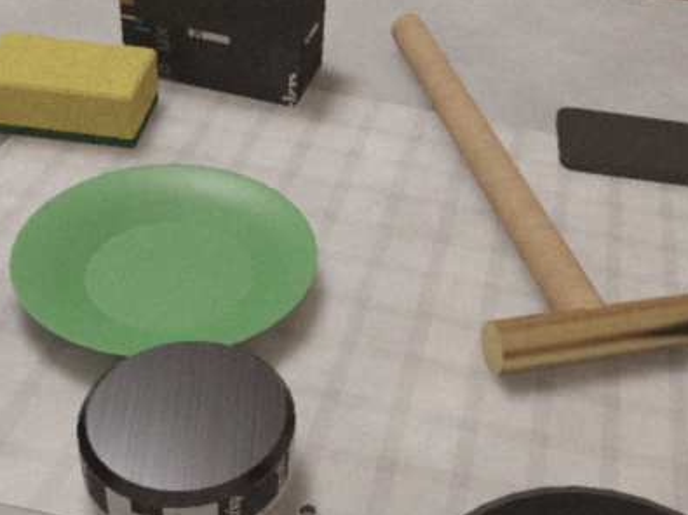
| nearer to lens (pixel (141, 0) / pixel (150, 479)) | pixel (150, 479) |
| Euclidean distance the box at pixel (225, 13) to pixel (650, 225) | 28.9 centimeters |
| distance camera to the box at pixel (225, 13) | 60.3 centimeters |
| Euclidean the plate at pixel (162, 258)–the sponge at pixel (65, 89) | 13.0 centimeters |
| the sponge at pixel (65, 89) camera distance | 56.4 centimeters |
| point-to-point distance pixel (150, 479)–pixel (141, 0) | 35.2 centimeters |
